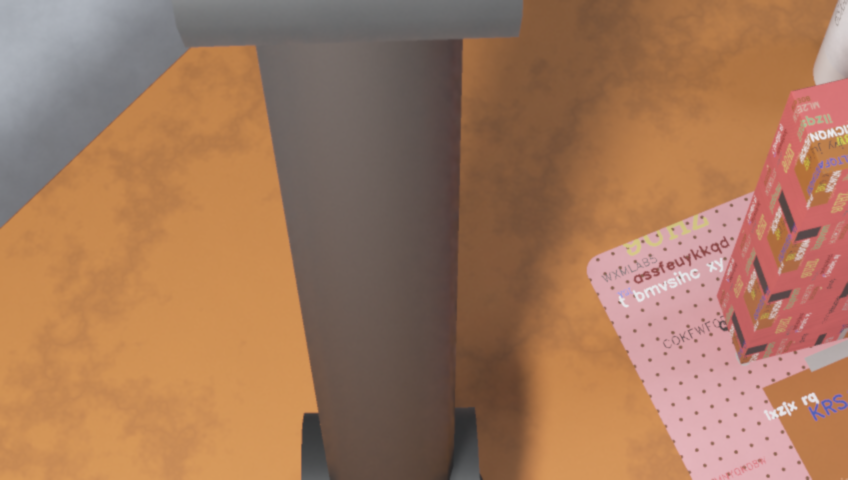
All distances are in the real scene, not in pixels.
The straight-line distance between point column 752, row 273 and point column 256, row 449 is 0.34 m.
Point column 606, row 245 is at a depth of 1.26 m.
Point column 829, row 43 lies at roughly 1.27 m from the camera.
Relative to the camera, point column 418, row 133 sits at a depth of 0.64 m.
